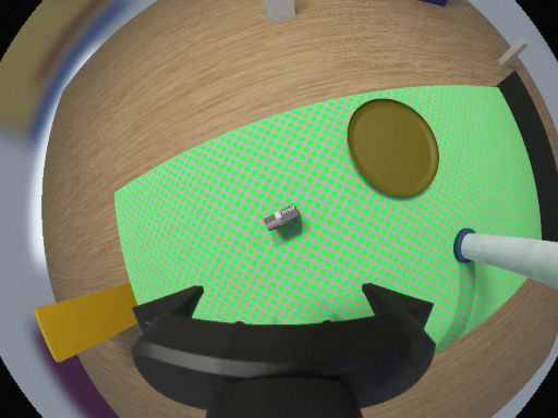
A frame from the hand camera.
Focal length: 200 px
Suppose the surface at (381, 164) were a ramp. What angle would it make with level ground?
0°.

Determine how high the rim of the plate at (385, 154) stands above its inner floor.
1.4 cm.

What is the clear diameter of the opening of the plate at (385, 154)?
24.1 cm.

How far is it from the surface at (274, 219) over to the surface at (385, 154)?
28.8 cm.

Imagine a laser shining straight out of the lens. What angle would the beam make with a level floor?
81°.

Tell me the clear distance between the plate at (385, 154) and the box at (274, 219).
15.3 cm.

